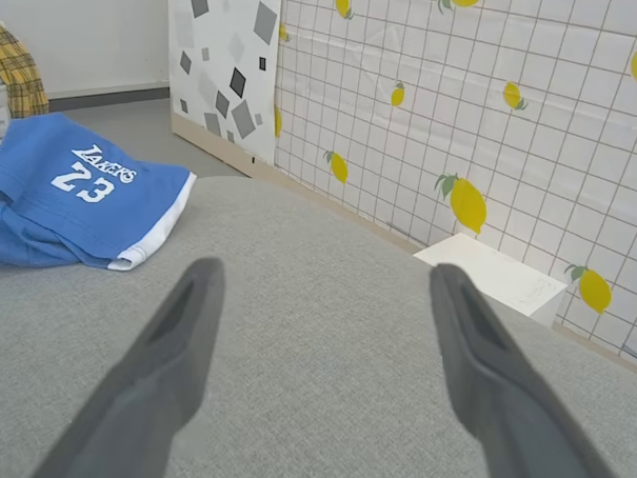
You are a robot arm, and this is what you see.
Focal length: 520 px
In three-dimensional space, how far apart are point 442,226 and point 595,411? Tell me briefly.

The segment joining point 442,226 and point 595,411 has a length of 0.709 m.

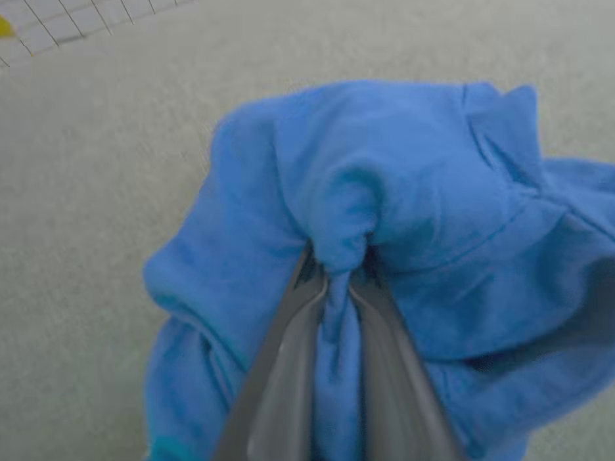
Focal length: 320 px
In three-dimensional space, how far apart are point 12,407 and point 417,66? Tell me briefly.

The segment joining point 12,407 and point 417,66 has a length of 0.273 m.

